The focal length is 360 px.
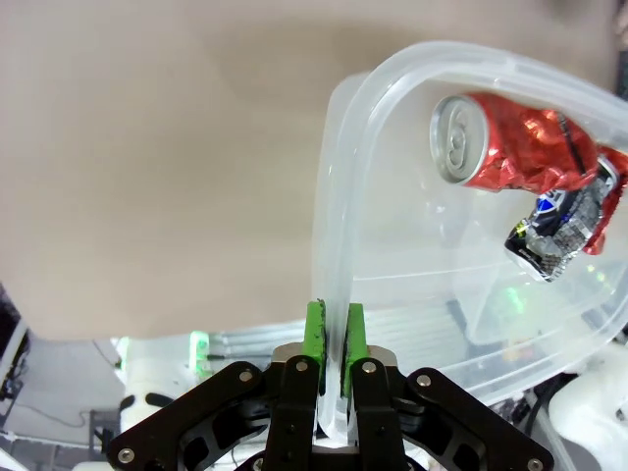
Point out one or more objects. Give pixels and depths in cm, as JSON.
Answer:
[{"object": "red can", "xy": [511, 146], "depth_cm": 17.3}]

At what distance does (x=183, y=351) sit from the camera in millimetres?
600

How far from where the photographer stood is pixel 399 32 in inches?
11.59

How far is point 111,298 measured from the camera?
0.41 m

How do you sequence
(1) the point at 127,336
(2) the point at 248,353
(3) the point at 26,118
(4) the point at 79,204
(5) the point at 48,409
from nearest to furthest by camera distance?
(3) the point at 26,118 < (4) the point at 79,204 < (1) the point at 127,336 < (2) the point at 248,353 < (5) the point at 48,409

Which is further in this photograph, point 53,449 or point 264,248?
point 53,449

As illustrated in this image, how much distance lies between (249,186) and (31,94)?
0.853 feet

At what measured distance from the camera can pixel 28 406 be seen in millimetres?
1962

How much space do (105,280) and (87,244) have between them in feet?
0.18

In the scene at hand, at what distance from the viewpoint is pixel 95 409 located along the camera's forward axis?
6.636 feet

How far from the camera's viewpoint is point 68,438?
7.365ft

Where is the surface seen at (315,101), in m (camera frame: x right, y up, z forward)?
(0.001, 0.133, 0.323)

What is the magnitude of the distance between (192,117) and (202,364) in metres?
0.49

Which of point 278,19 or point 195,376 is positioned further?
point 195,376

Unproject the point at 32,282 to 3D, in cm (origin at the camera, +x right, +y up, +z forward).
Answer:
(-38.4, -5.7, 37.6)

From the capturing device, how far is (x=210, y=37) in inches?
10.67

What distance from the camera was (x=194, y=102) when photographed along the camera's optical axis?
0.30m

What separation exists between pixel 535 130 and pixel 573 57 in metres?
0.30
